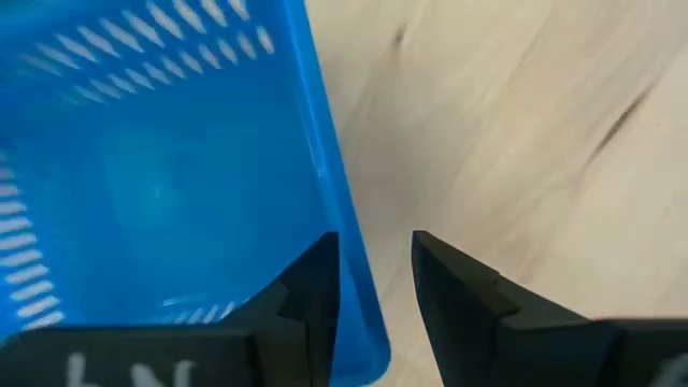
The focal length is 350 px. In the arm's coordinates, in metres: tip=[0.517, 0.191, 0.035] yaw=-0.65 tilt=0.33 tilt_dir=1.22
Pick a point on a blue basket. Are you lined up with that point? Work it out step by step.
Blue basket: pixel (175, 188)
Where the gripper would land: (378, 235)
Gap right in the picture: about -0.086 m
Gap up in the picture: about 0.019 m
Picture right, in the arm's axes = (cos(yaw), sin(yaw)) = (cos(-0.65), sin(-0.65)) = (0.796, -0.605)
Picture up, in the arm's axes = (-sin(yaw), cos(yaw)) = (0.605, 0.796)
Move = gap right * picture right + gap up * picture up = -0.086 * (0.796, -0.605) + 0.019 * (0.605, 0.796) = (-0.057, 0.067) m
New position = tip + move = (0.517, 0.191) + (-0.057, 0.067) = (0.460, 0.258) m
Distance to move = sqrt((-0.057)^2 + 0.067^2) = 0.088 m
Lined up (within 0.02 m)? 0.088 >= 0.02, so no
